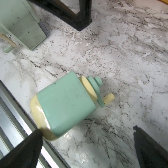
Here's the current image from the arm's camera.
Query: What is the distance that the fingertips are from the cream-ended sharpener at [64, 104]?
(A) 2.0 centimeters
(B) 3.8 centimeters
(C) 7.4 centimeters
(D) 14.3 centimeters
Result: (B) 3.8 centimeters
